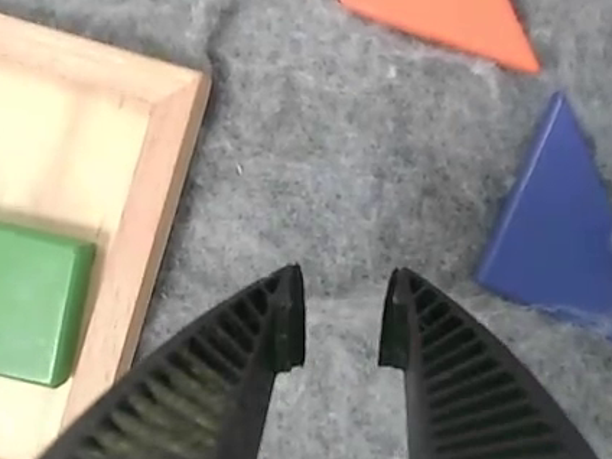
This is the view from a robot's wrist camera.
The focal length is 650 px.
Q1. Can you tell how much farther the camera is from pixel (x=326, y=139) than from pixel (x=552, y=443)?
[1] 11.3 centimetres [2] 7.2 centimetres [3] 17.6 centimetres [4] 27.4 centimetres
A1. [2] 7.2 centimetres

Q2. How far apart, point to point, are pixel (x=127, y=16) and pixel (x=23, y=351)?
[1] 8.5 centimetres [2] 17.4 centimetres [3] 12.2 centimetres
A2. [1] 8.5 centimetres

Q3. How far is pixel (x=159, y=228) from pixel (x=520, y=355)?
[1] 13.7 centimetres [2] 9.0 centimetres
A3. [2] 9.0 centimetres

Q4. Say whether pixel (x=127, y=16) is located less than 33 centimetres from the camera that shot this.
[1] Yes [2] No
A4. [1] Yes

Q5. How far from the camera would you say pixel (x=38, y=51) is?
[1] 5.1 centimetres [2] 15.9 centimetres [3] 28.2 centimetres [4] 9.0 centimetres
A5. [2] 15.9 centimetres

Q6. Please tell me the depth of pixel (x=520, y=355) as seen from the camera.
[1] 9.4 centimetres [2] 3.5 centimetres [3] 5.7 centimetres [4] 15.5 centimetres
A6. [4] 15.5 centimetres

